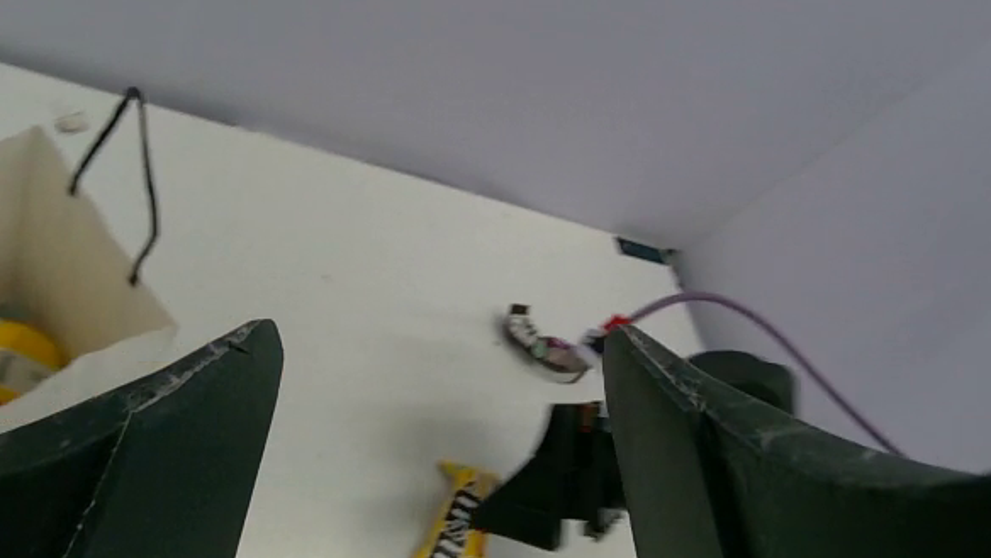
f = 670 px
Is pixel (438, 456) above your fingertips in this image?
no
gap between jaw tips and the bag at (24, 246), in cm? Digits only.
35.4
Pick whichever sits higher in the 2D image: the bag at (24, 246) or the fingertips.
the bag at (24, 246)
